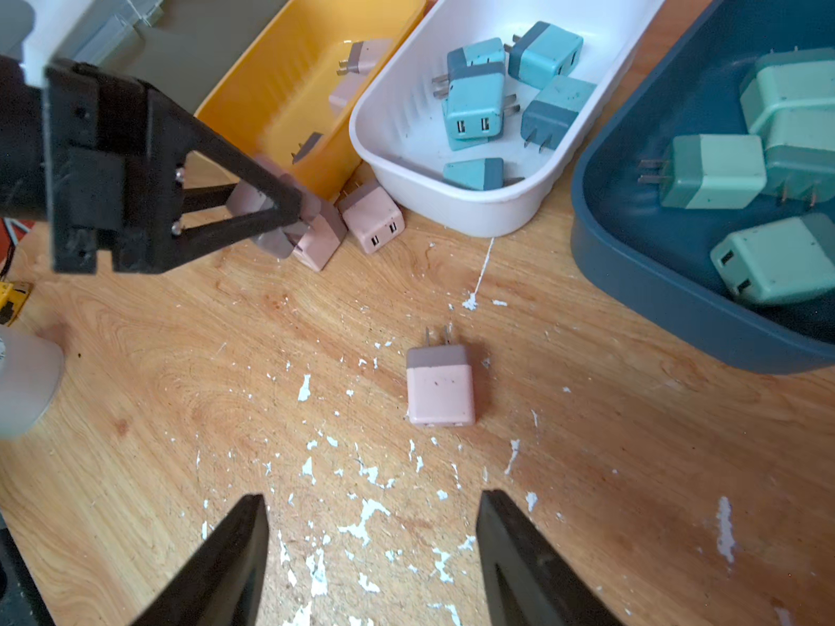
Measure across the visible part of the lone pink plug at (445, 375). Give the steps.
Real size ≈ 4.1 cm
Endpoints: (407, 377), (471, 375)
Size in the image = √((471 - 407)² + (377 - 375)²) = 64 px
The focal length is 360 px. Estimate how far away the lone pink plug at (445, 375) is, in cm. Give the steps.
Distance from the camera = focal length · real size / size in the image = 360 · 4.1 / 64 = 23.1 cm
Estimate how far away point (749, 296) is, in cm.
20.4
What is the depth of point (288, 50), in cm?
40.9
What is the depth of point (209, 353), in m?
0.316
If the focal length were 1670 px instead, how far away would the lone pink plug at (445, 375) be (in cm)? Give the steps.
Distance from the camera = focal length · real size / size in the image = 1670 · 4.1 / 64 = 107.0 cm
